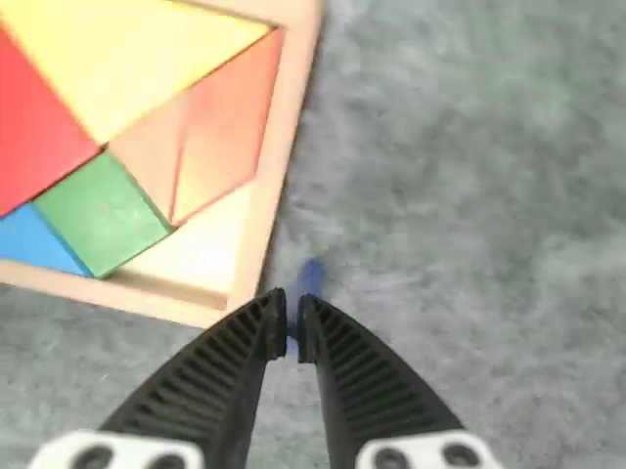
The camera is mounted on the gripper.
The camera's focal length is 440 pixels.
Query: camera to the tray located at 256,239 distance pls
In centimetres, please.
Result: Approximately 16.0 cm
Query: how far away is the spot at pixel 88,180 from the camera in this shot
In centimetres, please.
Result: Approximately 15.4 cm
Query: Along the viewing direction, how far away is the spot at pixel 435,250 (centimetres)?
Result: Approximately 16.9 cm
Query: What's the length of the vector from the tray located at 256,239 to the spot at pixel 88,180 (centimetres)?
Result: Approximately 6.1 cm
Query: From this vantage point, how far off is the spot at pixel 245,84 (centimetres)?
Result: Approximately 14.4 cm
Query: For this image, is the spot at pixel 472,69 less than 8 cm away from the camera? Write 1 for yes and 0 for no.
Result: 0
